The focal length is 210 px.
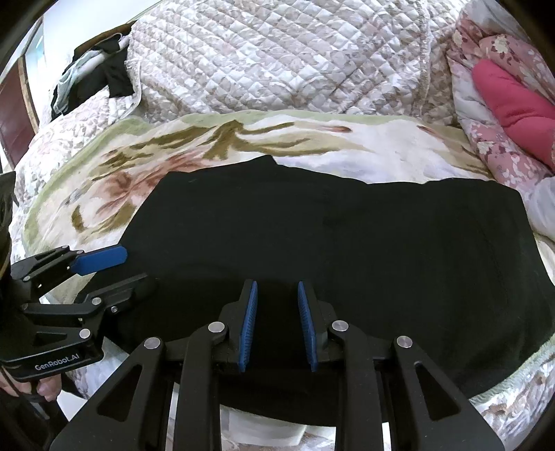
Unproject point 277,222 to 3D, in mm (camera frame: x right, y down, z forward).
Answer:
(1, -7, 159)

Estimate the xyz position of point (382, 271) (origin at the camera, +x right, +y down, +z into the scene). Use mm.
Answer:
(67, 25, 121)

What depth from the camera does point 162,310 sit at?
0.12m

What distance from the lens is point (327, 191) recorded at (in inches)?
7.09

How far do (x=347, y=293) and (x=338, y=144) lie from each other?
0.21 metres

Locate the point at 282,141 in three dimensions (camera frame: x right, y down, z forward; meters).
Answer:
(0.010, -0.131, 0.289)

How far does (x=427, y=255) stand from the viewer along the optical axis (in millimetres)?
118

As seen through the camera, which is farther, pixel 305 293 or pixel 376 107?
pixel 376 107

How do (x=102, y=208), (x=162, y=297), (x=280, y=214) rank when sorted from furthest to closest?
(x=102, y=208)
(x=280, y=214)
(x=162, y=297)

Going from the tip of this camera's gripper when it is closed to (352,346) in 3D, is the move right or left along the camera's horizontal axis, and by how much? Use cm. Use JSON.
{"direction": "right", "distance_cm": 2.6}

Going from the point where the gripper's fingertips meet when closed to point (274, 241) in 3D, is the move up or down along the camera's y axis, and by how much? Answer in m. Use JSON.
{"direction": "up", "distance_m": 0.030}

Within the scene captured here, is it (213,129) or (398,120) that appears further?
(213,129)

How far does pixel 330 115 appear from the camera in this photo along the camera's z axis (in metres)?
0.36

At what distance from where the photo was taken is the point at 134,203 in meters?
0.23

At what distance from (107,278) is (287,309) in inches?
6.32

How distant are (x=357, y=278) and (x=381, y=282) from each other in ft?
0.05

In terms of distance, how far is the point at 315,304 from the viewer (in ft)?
0.31

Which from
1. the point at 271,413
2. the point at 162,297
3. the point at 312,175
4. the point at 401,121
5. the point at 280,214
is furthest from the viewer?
the point at 401,121

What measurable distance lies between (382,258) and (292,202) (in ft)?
0.27

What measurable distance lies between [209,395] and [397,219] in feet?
0.51

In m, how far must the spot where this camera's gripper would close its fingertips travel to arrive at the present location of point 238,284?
0.03

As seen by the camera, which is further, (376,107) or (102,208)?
(376,107)

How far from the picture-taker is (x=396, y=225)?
139 mm

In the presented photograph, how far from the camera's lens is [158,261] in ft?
0.49

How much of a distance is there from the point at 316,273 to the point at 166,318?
0.10 m

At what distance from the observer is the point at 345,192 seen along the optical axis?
0.584 ft

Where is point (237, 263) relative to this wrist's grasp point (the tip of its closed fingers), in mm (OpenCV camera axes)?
(-27, -16, 12)
